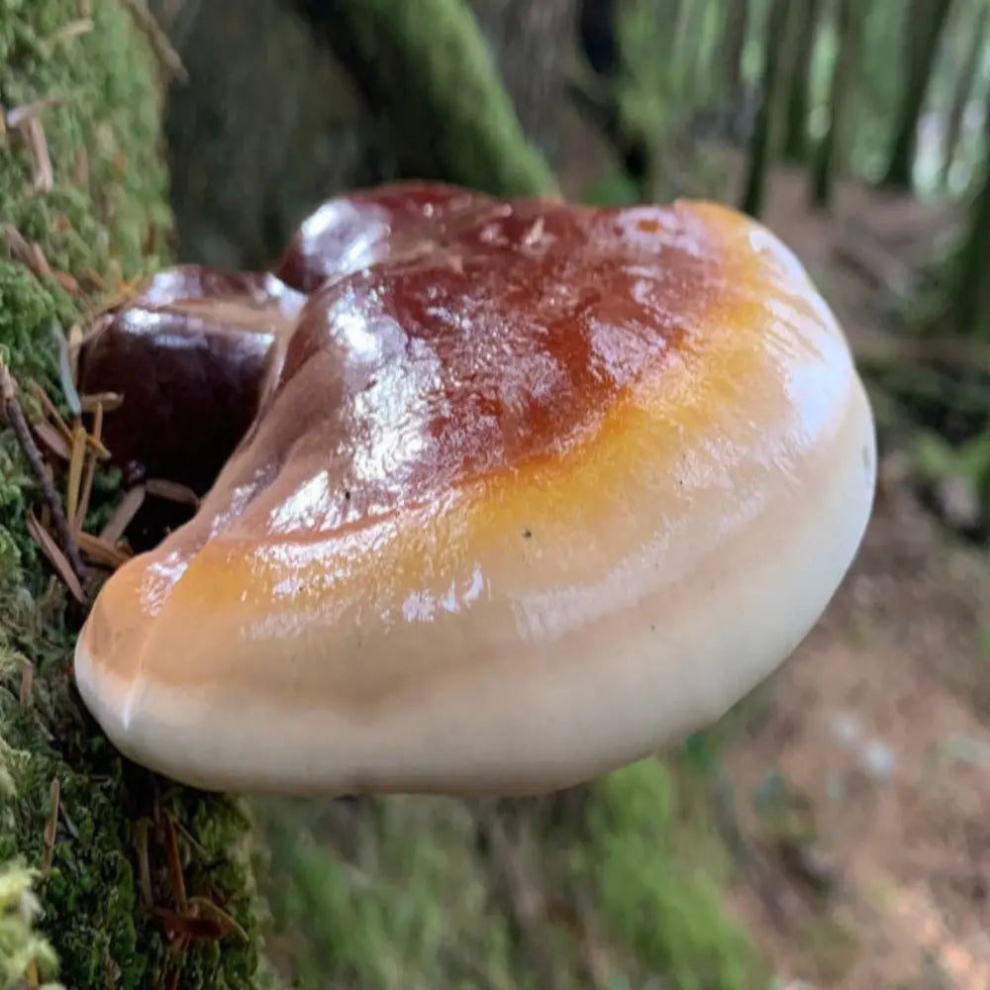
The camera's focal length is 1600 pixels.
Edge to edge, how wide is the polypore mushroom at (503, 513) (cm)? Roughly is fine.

14 cm

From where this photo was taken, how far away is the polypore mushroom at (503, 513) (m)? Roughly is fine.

0.26 m

